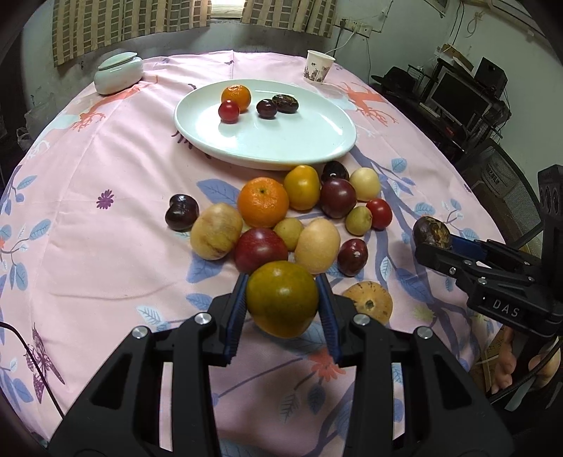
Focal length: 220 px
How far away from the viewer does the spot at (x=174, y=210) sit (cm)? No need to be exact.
approx. 16 cm

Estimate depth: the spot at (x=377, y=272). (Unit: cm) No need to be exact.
approx. 19 cm

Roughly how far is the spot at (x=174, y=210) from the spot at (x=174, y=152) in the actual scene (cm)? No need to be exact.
approx. 11 cm

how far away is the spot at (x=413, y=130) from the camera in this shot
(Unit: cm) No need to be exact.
approx. 40 cm

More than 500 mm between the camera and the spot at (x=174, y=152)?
no

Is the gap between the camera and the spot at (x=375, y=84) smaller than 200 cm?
yes

